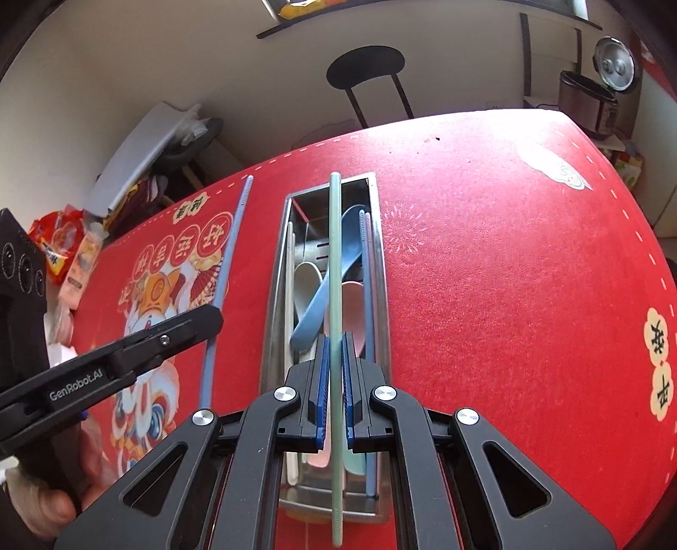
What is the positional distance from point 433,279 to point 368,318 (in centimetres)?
7.1

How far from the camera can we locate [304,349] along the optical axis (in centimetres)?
19.5

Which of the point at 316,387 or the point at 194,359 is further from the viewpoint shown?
the point at 194,359

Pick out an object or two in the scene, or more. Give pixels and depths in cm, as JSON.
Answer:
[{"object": "pale green chopstick", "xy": [335, 254], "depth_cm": 13.3}, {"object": "pink spoon", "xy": [356, 309], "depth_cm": 19.3}, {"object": "blue spoon", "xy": [313, 305], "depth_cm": 19.9}, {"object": "black chair", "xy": [368, 72], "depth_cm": 58.1}, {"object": "red printed tablecloth", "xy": [508, 275], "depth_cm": 18.5}, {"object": "white spoon", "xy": [307, 279], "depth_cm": 22.0}]

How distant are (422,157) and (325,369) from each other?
284 mm

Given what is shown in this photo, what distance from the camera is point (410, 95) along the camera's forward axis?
33.01 inches

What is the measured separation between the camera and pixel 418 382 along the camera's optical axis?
0.177m

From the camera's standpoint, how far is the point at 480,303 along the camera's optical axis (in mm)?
185

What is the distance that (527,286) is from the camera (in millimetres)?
174

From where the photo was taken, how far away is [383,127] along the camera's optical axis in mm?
333

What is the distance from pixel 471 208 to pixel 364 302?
14.8cm

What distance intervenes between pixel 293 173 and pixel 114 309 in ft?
1.479

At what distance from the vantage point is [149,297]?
35.5 cm

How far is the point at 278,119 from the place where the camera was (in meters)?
0.945

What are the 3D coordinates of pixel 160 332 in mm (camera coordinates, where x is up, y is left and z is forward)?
(-25, 85, 106)

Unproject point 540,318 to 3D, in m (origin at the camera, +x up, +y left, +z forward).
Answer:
(-0.030, -0.165, 0.159)

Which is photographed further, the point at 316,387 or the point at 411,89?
the point at 411,89

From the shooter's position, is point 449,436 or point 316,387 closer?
point 449,436
